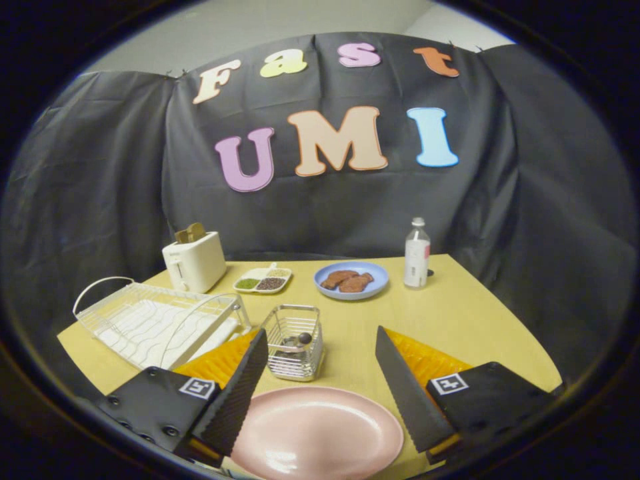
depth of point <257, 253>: 99.4 centimeters.
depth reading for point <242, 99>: 78.9 centimeters.
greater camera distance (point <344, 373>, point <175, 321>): Point <175, 321>.
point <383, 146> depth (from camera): 75.5 centimeters.
